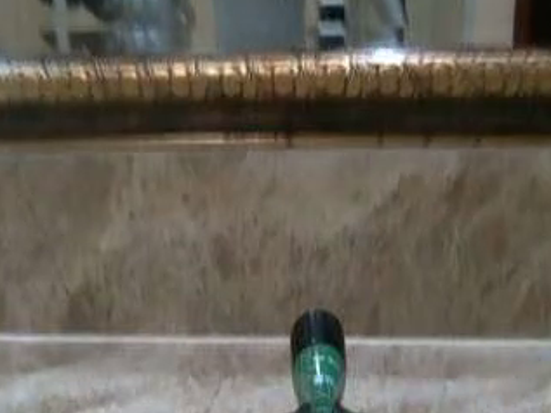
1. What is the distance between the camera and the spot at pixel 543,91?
It's roughly 413 millimeters from the lens.
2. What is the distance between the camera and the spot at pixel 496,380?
It's roughly 414 millimeters from the lens.
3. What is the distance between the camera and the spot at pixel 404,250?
It's roughly 454 millimeters from the lens.
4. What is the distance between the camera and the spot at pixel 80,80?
It's roughly 439 millimeters from the lens.
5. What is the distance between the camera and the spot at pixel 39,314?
It's roughly 491 millimeters from the lens.
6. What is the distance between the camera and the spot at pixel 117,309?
It's roughly 484 millimeters from the lens.
